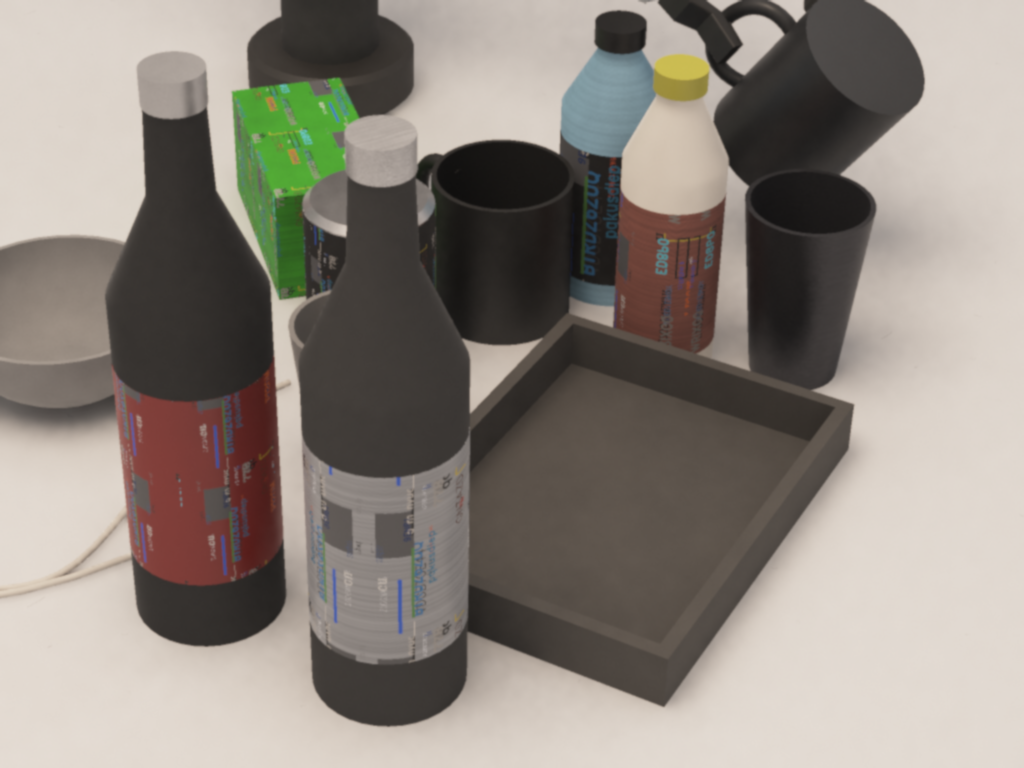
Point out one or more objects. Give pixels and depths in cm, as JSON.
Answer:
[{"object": "mug", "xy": [501, 250], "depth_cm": 130.4}, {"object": "tray", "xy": [633, 500], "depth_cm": 122.1}]

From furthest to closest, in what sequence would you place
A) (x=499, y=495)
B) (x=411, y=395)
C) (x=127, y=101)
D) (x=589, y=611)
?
1. (x=127, y=101)
2. (x=499, y=495)
3. (x=589, y=611)
4. (x=411, y=395)

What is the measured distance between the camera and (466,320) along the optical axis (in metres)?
1.339

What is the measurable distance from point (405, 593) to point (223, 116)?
0.615 m

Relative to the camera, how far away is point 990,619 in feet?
3.781

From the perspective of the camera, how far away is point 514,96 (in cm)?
159.3

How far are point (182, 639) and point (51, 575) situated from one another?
86mm

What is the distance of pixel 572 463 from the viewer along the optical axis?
124.6 centimetres

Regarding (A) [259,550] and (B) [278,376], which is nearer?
(A) [259,550]

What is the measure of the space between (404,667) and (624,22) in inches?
17.06

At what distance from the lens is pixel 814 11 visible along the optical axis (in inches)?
52.00

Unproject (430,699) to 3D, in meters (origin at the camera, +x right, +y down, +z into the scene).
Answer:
(-0.039, 0.150, 1.080)

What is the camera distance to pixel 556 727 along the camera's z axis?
1.083 metres

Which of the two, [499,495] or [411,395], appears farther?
[499,495]

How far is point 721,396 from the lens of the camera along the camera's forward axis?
1.281 m

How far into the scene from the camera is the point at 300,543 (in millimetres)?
1191

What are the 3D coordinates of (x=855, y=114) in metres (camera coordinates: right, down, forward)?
(0.198, -0.155, 1.307)

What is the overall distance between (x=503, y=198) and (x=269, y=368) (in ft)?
1.152
